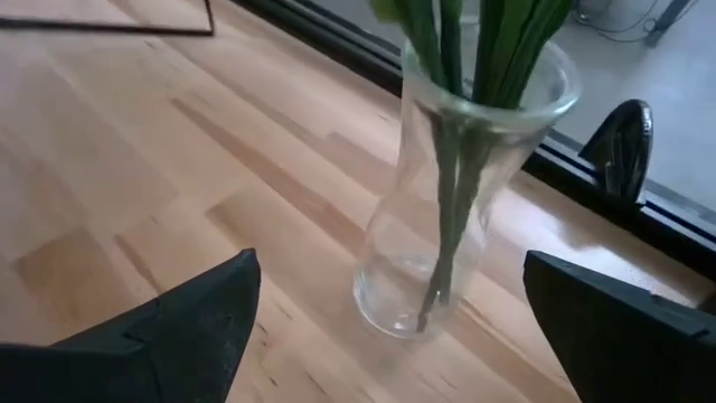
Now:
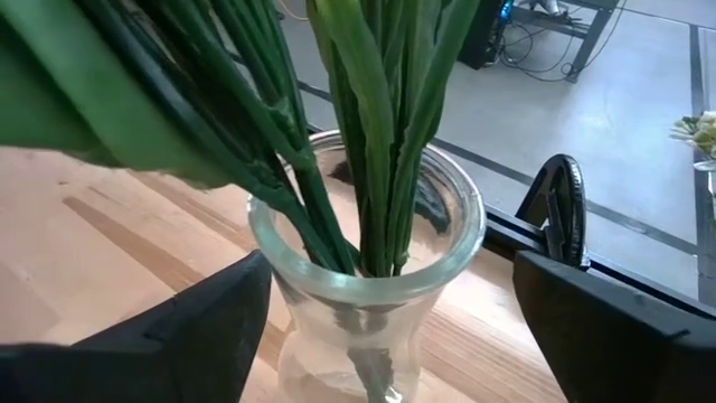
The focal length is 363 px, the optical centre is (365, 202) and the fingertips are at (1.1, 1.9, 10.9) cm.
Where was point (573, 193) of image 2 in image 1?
[641, 134]
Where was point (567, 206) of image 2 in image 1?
[632, 149]
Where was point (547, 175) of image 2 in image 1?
[615, 120]
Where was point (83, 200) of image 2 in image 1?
[185, 102]
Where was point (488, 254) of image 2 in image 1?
[545, 187]
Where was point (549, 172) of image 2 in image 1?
[618, 117]
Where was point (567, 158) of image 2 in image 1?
[641, 103]
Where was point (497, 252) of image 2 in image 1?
[553, 186]
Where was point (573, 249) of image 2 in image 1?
[631, 188]
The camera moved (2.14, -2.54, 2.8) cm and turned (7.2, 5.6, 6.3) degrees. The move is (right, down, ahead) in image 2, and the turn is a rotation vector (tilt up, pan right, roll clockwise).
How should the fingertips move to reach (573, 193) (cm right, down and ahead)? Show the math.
Match in image 1: (641, 134)
Lens distortion: small
With the camera's turn undone = (641, 134) rotated by (-7.2, -5.6, -6.3) degrees = (578, 158)
Parallax in y = 158 - 193 = -35 px
Pixels from centre = 158 - 202 = -44 px
Depth = (focal length * move down - pixels from centre * move ahead) / parallax = (363 * (-2.54) - (-44) * 2.8) / (-35) = (-922.02 - (-123.2)) / (-35) = -798.82 / (-35) = 22.8 cm
Right of the camera = (x - centre x) * depth / focal length = (573 - 365) * 22.8 / 363 = 13.1 cm
Down from the camera = (y - centre y) * depth / focal length = (193 - 202) * 22.8 / 363 = -0.6 cm
Offset = (right, down, depth) - fingertips = (13.1, -0.6, 22.8) - (1.1, 1.9, 10.9) = (12.0, -2.5, 11.9) cm
Between the fingers? no
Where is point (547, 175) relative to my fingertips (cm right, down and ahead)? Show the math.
Match in image 1: (615, 120)
Lens distortion: small
With the camera's turn undone = (615, 120) rotated by (-7.2, -5.6, -6.3) degrees = (554, 147)
Parallax in y = 147 - 175 = -28 px
Pixels from centre = 147 - 202 = -55 px
Depth = (focal length * move down - pixels from centre * move ahead) / parallax = (363 * (-2.54) - (-55) * 2.8) / (-28) = (-922.02 - (-154)) / (-28) = -768.02 / (-28) = 27.4 cm
Right of the camera ~ 13.9 cm
Down from the camera ~ -2.1 cm
Offset = (right, down, depth) - fingertips = (13.9, -2.1, 27.4) - (1.1, 1.9, 10.9) = (12.8, -4.0, 16.5) cm
Between the fingers? no
